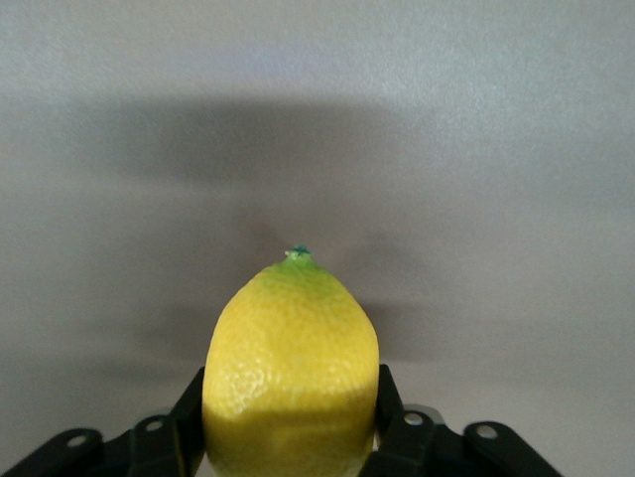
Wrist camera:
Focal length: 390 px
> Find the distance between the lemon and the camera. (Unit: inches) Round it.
4 in or so.
